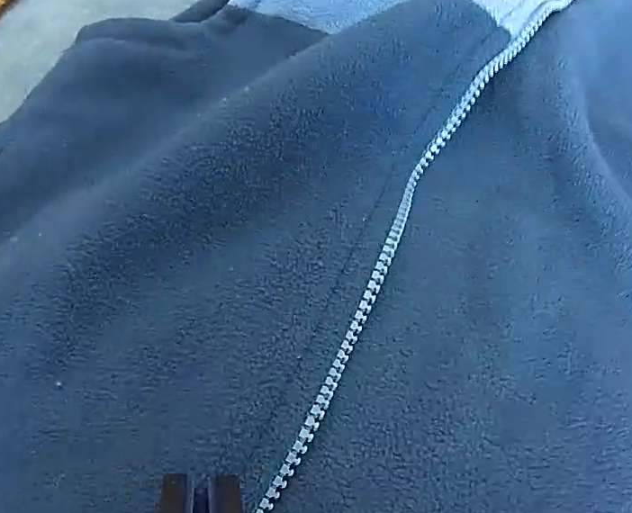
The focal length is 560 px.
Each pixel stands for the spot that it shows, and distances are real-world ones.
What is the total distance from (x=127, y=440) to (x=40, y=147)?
12.7 cm

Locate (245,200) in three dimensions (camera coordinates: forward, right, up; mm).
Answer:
(170, -21, 17)

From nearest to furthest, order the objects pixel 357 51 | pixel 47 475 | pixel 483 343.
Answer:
pixel 47 475 < pixel 483 343 < pixel 357 51

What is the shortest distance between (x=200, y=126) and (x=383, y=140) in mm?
60

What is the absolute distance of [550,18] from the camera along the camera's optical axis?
8.16 inches

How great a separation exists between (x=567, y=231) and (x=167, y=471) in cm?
14.6

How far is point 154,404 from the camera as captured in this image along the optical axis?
0.457 ft

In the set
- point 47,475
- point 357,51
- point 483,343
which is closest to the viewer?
point 47,475

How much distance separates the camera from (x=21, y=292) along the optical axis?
0.15 metres

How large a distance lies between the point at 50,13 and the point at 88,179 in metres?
0.22

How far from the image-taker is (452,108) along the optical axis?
0.619ft

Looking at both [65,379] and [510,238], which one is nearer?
[65,379]

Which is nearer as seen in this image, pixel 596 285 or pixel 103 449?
pixel 103 449

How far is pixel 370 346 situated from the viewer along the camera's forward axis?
0.15 m

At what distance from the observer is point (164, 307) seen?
0.506 ft

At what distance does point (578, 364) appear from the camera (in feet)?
0.49

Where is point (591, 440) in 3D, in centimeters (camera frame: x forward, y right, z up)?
(13.5, 7.9, -4.6)

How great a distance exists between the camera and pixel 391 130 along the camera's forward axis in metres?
0.18

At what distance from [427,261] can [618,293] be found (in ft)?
0.21

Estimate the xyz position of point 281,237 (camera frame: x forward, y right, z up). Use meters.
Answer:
(0.166, -0.010, 0.006)

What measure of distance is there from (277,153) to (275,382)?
73 millimetres

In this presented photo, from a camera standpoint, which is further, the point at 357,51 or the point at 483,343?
the point at 357,51

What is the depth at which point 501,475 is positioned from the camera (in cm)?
13.2
